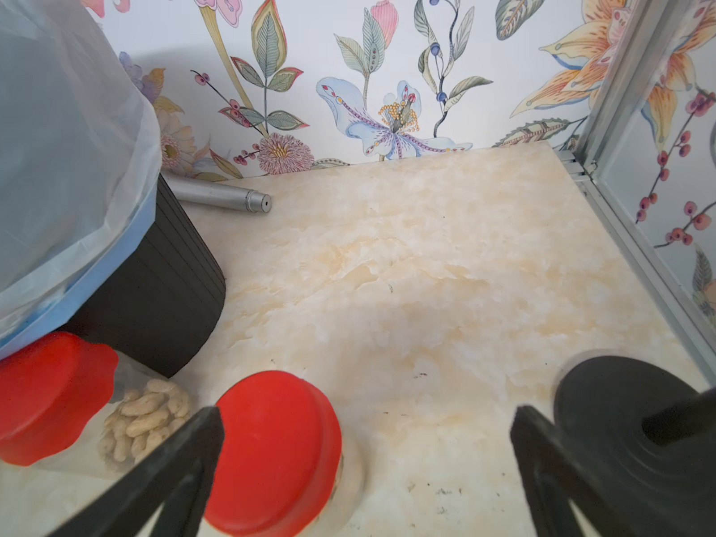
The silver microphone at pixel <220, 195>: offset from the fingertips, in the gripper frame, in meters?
0.219 to the left, then 0.035 down, then 0.374 forward
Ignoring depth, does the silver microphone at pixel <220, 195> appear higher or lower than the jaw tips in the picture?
Higher
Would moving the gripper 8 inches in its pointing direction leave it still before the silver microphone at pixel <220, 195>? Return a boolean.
True
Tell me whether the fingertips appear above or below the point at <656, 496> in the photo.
Above
